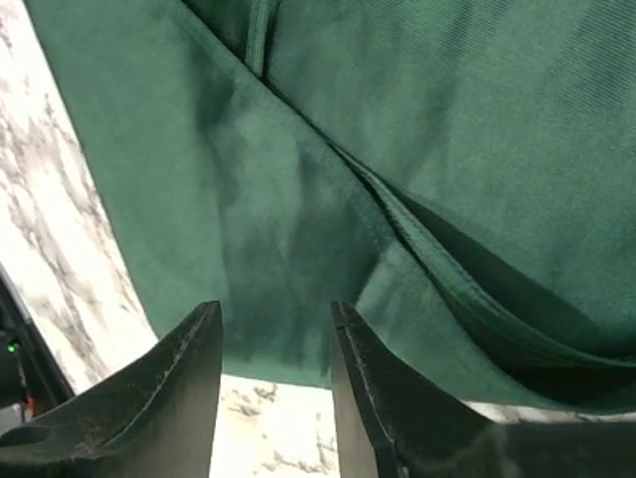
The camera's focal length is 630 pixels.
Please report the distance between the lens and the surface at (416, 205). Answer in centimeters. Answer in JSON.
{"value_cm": 18.4}
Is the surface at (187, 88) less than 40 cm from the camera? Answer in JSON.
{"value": true}
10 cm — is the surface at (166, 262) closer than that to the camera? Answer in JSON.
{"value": false}
